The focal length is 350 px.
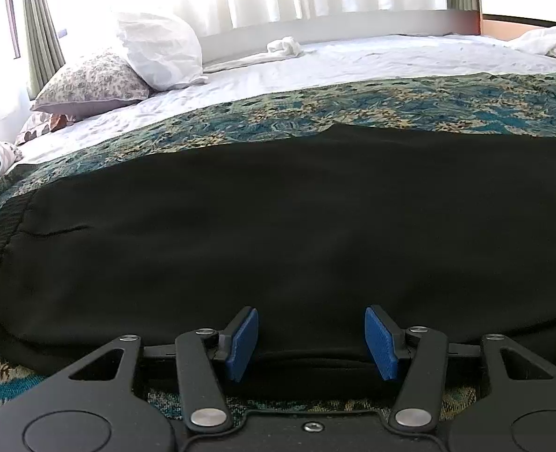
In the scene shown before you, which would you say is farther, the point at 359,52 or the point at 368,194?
the point at 359,52

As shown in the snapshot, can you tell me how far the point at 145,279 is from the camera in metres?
0.195

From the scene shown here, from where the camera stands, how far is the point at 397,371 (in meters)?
0.089

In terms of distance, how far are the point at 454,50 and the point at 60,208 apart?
114.0cm

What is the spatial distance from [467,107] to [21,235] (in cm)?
54.6

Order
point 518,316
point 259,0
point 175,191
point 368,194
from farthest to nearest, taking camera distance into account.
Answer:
point 259,0
point 175,191
point 368,194
point 518,316

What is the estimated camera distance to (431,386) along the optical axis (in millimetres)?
65

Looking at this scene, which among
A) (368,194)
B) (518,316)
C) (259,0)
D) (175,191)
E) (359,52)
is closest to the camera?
(518,316)

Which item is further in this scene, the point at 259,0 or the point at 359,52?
the point at 259,0

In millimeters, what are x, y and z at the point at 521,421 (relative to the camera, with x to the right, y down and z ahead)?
(46, 38, 47)

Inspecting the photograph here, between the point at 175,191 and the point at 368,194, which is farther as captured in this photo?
the point at 175,191

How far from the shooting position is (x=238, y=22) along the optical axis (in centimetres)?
146.2

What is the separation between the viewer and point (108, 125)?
0.755 meters

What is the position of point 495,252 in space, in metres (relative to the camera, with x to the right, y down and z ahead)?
(0.117, 0.014, 0.162)

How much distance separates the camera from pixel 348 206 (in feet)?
0.722

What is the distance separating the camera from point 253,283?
180mm

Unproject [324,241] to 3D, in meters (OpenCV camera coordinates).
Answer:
(0.026, 0.009, 0.198)

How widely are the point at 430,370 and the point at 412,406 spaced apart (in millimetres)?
16

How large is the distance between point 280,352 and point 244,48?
5.451 feet

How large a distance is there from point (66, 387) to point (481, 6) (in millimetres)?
1995

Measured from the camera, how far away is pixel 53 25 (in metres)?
1.248

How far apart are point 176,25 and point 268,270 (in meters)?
1.185

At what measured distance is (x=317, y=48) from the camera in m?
1.320
